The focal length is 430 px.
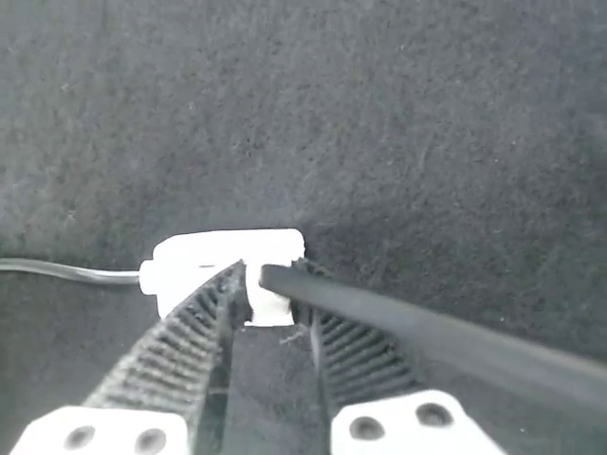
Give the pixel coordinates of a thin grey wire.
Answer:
(66, 271)

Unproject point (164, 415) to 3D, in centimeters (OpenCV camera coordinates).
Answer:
(-2.4, 3.4, 7.6)

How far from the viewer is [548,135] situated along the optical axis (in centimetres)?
12.0

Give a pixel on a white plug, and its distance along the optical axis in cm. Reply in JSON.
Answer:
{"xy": [223, 250], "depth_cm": 13.1}

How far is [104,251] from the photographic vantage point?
0.141 metres

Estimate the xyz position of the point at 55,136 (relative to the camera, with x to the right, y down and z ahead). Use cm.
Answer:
(-7.5, -2.7, 13.4)

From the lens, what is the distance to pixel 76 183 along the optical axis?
13.7 cm

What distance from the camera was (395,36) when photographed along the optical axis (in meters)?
0.118

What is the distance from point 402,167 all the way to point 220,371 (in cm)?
7.5

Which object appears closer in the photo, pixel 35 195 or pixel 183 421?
pixel 183 421

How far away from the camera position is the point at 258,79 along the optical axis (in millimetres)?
124

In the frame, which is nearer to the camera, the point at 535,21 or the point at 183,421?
the point at 183,421

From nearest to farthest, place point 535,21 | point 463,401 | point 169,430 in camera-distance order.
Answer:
point 169,430
point 535,21
point 463,401

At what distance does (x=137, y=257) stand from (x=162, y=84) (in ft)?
0.180

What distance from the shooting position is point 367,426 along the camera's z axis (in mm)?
77

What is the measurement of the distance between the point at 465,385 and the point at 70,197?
14.0 centimetres

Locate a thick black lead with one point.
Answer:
[446,342]

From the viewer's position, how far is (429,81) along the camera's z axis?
120 millimetres

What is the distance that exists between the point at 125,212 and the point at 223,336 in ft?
0.201

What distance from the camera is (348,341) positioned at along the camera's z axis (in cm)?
9.5
